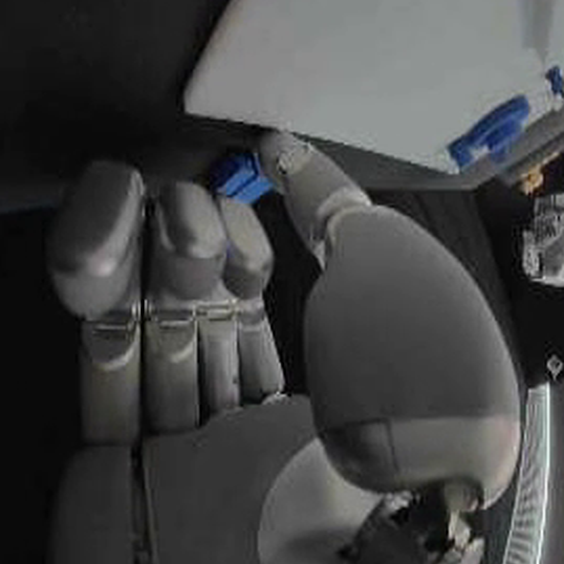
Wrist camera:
<question>camera to pixel (443, 210) distance pls
A: 992mm
B: 1543mm</question>
<answer>B</answer>
<question>Please tell me the depth of pixel (61, 137) as seen from the camera.
A: 38mm
B: 78mm
C: 111mm
D: 54mm</question>
<answer>B</answer>
<question>Need the closer of pixel (133, 152) and pixel (372, 118) to the camera.
A: pixel (372, 118)
B: pixel (133, 152)</question>
<answer>B</answer>
<question>Is it pixel (399, 61) or pixel (435, 208) that's closer to the camera?
A: pixel (399, 61)
B: pixel (435, 208)</question>
<answer>A</answer>
